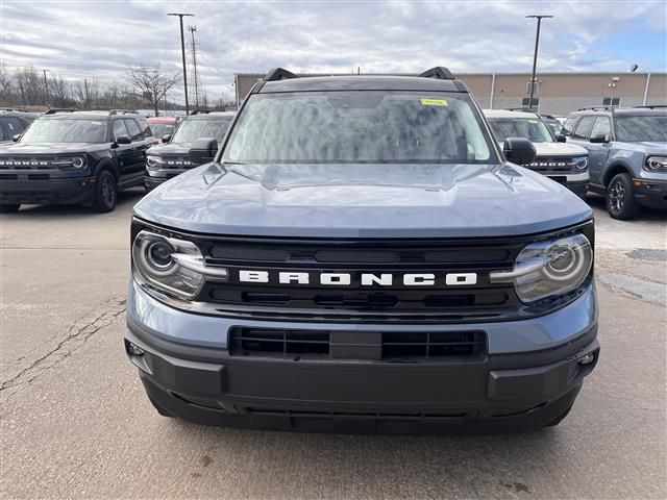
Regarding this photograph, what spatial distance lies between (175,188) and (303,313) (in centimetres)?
98

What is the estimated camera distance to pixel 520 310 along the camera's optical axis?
6.23ft

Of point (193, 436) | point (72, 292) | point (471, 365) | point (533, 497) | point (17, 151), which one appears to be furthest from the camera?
point (17, 151)

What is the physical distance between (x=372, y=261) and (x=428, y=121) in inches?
68.3

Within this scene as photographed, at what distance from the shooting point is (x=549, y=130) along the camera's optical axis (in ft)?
34.1

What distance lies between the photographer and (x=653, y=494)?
2.25 metres

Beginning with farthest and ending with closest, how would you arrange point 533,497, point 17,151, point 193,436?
point 17,151
point 193,436
point 533,497

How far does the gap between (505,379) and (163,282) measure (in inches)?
54.6

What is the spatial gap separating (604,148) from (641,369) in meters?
7.45

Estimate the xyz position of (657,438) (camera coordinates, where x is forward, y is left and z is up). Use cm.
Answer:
(265, -173, -100)

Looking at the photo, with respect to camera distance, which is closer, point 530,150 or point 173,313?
point 173,313

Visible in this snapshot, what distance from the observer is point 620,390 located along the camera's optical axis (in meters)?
3.16

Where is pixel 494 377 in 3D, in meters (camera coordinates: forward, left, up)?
(1.81, -0.59, -0.46)

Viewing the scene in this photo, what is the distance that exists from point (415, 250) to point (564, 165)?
26.3 feet

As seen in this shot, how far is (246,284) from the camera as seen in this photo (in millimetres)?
1908

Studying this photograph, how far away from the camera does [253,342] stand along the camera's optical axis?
1.90 metres

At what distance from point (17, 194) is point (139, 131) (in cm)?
345

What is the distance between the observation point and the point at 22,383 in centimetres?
325

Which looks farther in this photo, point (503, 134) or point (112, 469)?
point (503, 134)

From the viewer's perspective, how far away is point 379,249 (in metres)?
1.84

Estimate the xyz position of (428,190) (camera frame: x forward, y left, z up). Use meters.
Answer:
(2.24, -0.43, 0.27)

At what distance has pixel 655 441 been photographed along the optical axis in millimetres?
2629

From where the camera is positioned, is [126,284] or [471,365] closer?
[471,365]
